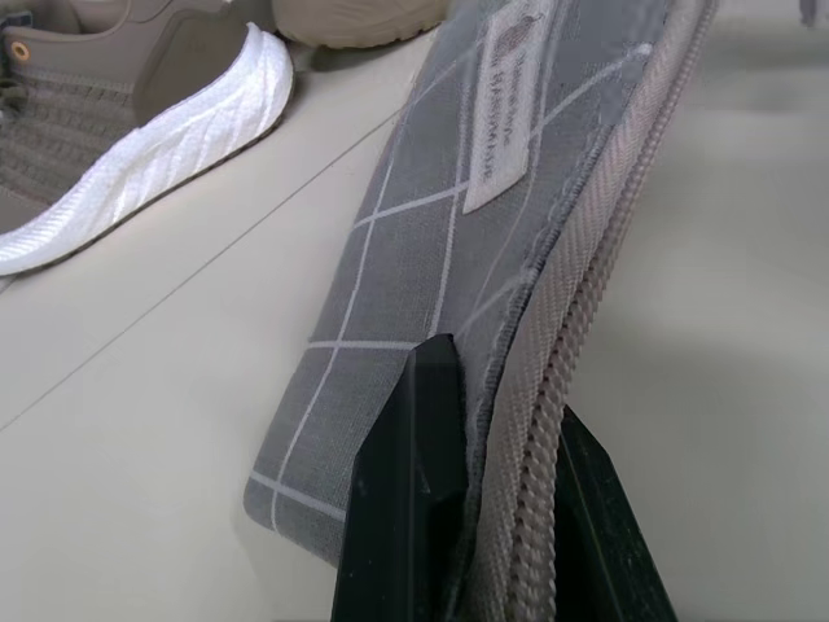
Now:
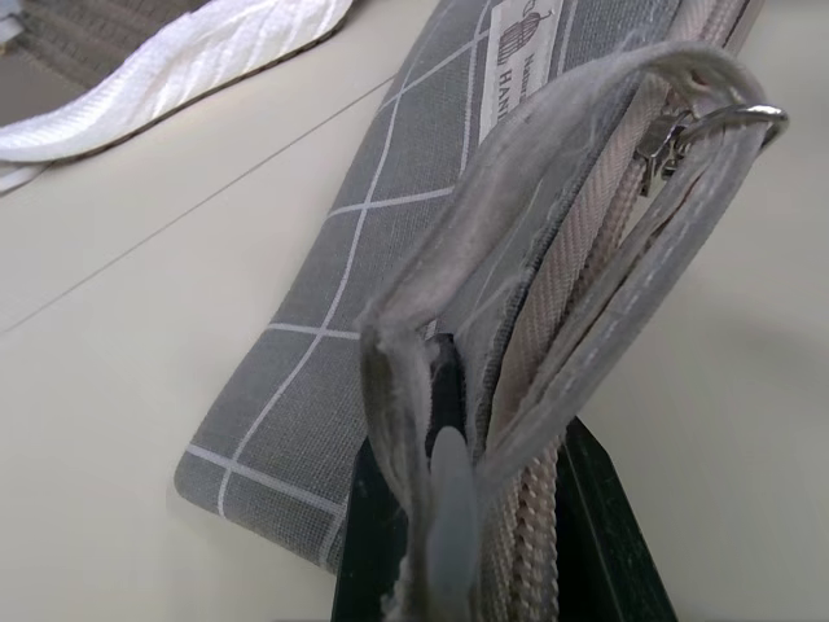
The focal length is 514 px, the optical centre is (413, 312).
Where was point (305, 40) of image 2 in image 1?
[247, 139]
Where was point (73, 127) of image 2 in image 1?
[38, 241]
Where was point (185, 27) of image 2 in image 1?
[135, 141]
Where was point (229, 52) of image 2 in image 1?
[179, 157]
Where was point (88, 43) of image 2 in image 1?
[47, 165]
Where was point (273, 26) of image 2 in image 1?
[217, 130]
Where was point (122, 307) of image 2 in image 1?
[91, 413]
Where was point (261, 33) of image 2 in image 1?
[205, 137]
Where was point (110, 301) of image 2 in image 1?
[80, 408]
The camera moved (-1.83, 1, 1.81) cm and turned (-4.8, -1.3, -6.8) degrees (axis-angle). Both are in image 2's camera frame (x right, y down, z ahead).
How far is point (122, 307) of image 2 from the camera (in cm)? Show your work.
Match in image 1: (91, 413)
Lens distortion: small
Corrected for the turn = (91, 413) rotated by (4.8, 1.3, 6.8) degrees = (103, 331)
Parallax in y = 331 - 307 = 24 px
Pixels from centre = 331 - 312 = 19 px
Depth = (focal length · move down - pixels from centre · move ahead) / parallax = (514 · 1 - 19 · 1.81) / 24 = (514 - 34.39) / 24 = 479.61 / 24 = 20.0 cm
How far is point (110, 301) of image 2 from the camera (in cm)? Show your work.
Match in image 1: (80, 408)
Lens distortion: small
Corrected for the turn = (80, 408) rotated by (4.8, 1.3, 6.8) degrees = (93, 325)
Parallax in y = 325 - 301 = 24 px
Pixels from centre = 325 - 312 = 13 px
Depth = (focal length · move down - pixels from centre · move ahead) / parallax = (514 · 1 - 13 · 1.81) / 24 = (514 - 23.53) / 24 = 490.47 / 24 = 20.4 cm
